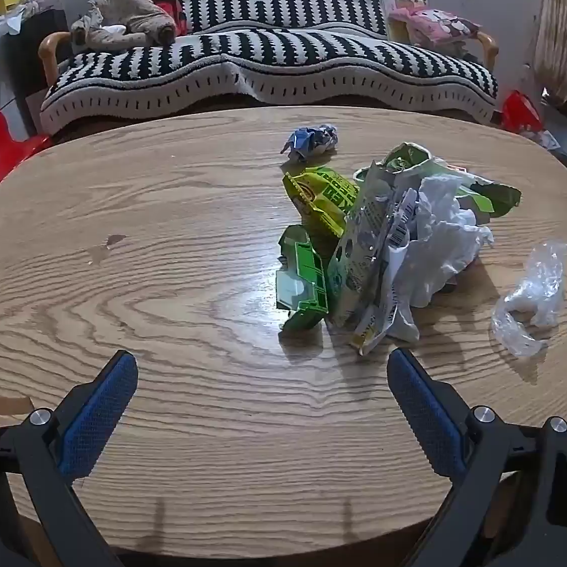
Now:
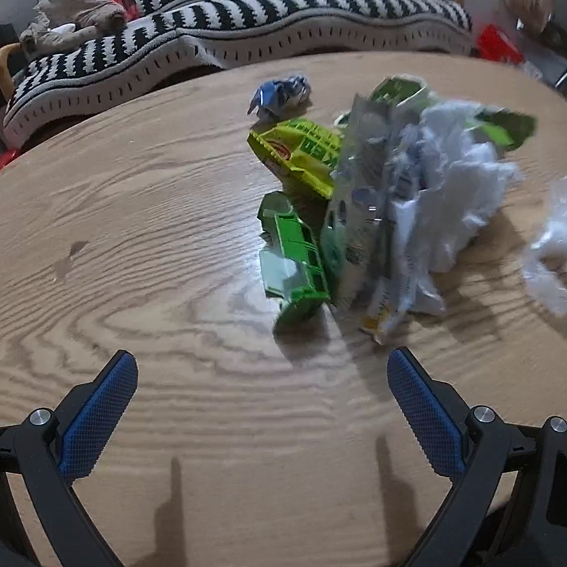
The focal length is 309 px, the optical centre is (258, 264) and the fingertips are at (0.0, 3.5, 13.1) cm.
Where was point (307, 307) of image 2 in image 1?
[310, 318]
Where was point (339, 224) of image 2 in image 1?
[344, 257]
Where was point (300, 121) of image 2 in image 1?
[325, 170]
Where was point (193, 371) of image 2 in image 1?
[207, 356]
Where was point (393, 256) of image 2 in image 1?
[382, 289]
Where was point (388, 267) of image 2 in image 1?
[377, 297]
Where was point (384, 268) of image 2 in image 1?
[374, 297]
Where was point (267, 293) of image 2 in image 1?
[277, 304]
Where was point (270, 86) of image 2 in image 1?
[304, 132]
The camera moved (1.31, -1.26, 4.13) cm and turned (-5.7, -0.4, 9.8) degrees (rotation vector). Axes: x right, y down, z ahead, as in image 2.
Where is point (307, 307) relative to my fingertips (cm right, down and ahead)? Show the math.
Same point in image 1: (310, 318)
Lens distortion: small
Without the rotation = (310, 318) rotated by (5.7, 0.4, -9.8) degrees = (317, 277)
Parallax in y = 277 - 307 = -30 px
Pixels from centre = 277 - 264 = 13 px
Depth = (focal length · move down - pixels from centre · move ahead) / parallax = (309 · (-1.26) - 13 · 4.13) / (-30) = (-389.34 - 53.69) / (-30) = -443.03 / (-30) = 14.8 cm
Right of the camera = (x - centre x) · depth / focal length = (307 - 258) · 14.8 / 309 = 2.3 cm
Down from the camera = (y - centre y) · depth / focal length = (307 - 264) · 14.8 / 309 = 2.1 cm
Offset = (right, down, depth) - fingertips = (2.3, 2.1, 14.8) - (0.0, 3.5, 13.1) = (2.3, -1.4, 1.7) cm
Would the fingertips close on that exact spot? no
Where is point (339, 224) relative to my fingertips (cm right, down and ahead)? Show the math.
Same point in image 1: (344, 257)
Lens distortion: too large to triangulate
Depth ≈ 15.0 cm
Right of the camera = (x - centre x) · depth / focal length = (339 - 258) · 15.0 / 309 = 3.9 cm
Down from the camera = (y - centre y) · depth / focal length = (224 - 264) · 15.0 / 309 = -1.9 cm
Offset = (right, down, depth) - fingertips = (3.9, -1.9, 15.0) - (0.0, 3.5, 13.1) = (3.9, -5.4, 1.9) cm
Would the fingertips close on that exact spot? no
